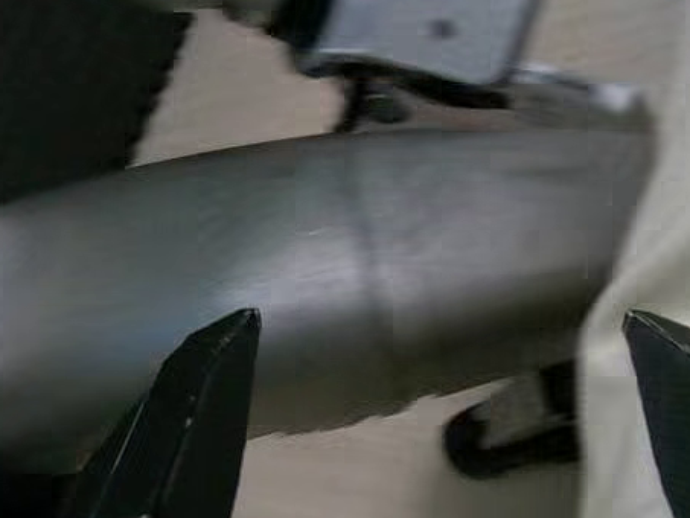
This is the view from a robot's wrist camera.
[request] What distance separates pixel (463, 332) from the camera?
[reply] 18.4 cm or so.
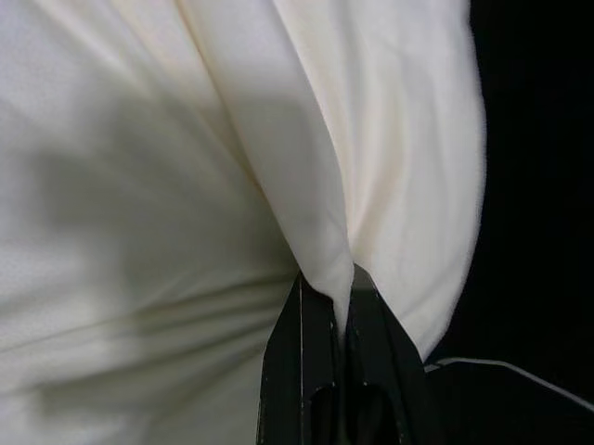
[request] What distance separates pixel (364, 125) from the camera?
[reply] 10.7 cm or so.
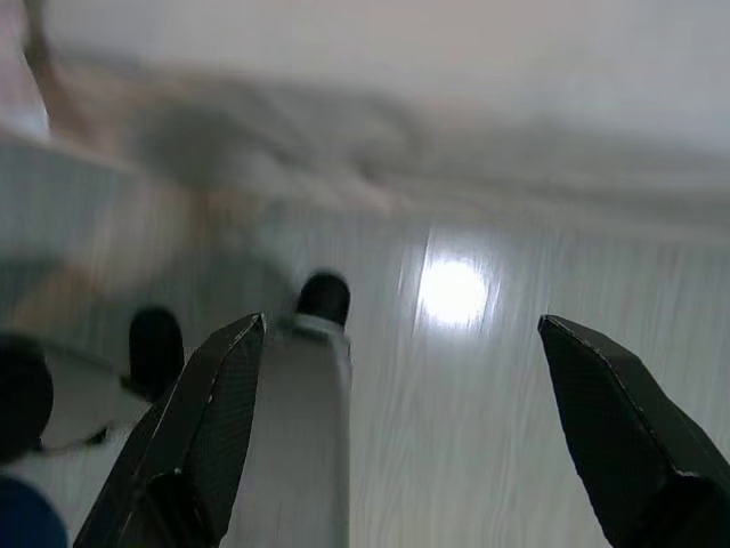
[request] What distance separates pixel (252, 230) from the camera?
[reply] 60.4 cm or so.
